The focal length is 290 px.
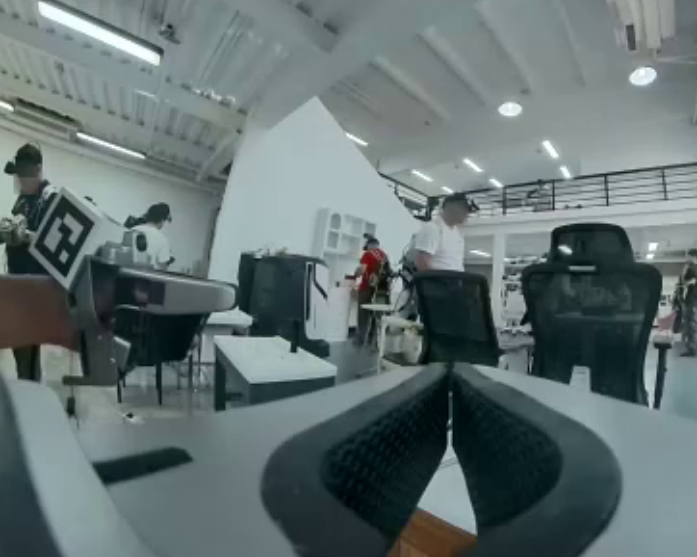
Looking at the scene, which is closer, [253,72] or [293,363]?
[293,363]

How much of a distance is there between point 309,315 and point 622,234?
108.48 inches

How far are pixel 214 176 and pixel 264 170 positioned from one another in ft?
7.178

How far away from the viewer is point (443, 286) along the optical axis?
1335 mm

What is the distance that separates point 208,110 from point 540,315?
3.839m

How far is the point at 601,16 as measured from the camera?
7.294 ft

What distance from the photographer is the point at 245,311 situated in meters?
3.098

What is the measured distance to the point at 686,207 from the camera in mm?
2727

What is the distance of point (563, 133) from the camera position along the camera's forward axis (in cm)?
461.8

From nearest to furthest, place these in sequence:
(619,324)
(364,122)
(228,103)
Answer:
(619,324)
(228,103)
(364,122)

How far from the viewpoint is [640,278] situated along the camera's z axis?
2.039 ft

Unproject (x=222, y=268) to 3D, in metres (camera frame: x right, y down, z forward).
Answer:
(-1.309, -0.071, 3.116)

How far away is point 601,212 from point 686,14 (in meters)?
3.985

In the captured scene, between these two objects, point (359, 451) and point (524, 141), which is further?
point (524, 141)

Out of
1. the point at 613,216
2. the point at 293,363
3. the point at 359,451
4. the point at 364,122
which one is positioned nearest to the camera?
the point at 359,451

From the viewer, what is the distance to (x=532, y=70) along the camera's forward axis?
423.7 centimetres

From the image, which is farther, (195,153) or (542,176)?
(542,176)

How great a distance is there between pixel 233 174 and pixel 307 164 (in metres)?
1.281

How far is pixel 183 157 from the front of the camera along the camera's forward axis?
15.412 feet

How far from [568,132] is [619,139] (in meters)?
1.157

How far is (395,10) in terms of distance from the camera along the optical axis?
1287mm

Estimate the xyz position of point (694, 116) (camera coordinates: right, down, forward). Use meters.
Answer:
(6.218, -2.819, 2.237)

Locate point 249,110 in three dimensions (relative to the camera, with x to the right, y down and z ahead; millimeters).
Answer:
(-1289, -1893, 3193)
